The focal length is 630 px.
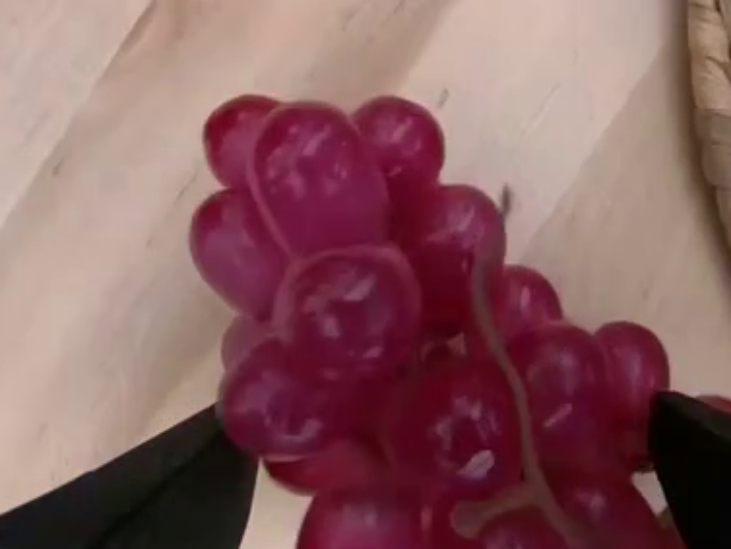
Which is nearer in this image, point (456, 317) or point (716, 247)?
point (456, 317)

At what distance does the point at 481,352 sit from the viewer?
8.8cm

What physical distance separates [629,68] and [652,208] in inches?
1.15

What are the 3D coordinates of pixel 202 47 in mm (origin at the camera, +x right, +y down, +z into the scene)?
(-32, -45, 129)

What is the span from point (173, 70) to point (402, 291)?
7.6 cm

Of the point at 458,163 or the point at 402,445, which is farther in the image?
the point at 458,163

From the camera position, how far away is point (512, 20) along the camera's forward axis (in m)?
0.128

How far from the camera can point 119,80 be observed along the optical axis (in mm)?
129

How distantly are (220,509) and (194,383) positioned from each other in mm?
46

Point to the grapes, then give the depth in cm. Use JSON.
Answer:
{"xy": [437, 437], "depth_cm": 7.9}

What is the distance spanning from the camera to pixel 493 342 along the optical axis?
0.089m

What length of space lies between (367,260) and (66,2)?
3.59 inches

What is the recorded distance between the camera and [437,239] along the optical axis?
9.2 cm

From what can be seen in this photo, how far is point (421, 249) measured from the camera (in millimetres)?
92

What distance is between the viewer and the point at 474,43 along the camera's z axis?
128mm

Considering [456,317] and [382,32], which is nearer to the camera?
[456,317]

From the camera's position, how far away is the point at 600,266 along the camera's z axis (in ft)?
0.420

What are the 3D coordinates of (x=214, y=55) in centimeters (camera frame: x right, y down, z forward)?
(-3.0, -4.3, 12.9)
